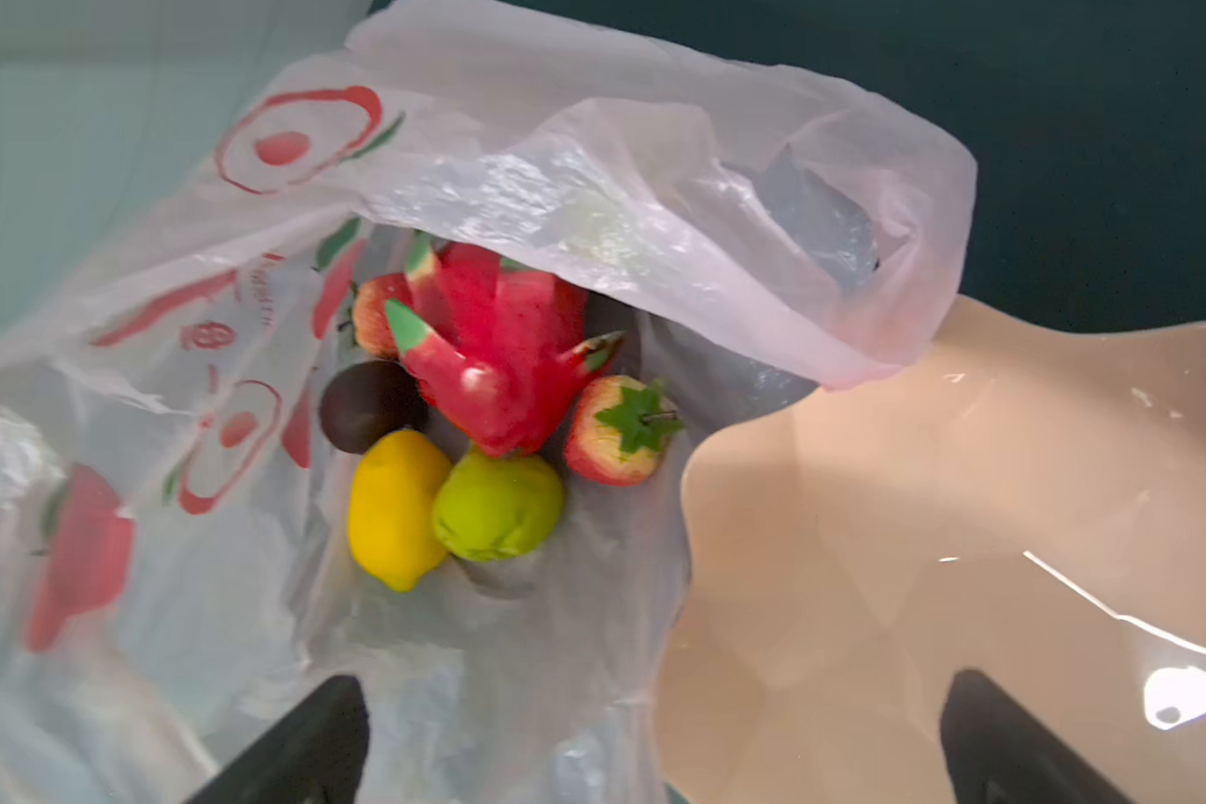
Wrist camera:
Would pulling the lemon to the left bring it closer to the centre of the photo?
no
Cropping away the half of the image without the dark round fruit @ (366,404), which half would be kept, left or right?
left
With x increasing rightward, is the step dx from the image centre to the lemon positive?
no
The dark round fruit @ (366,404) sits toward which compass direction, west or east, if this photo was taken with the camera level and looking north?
west
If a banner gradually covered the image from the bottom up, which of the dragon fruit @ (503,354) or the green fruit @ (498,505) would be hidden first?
the green fruit
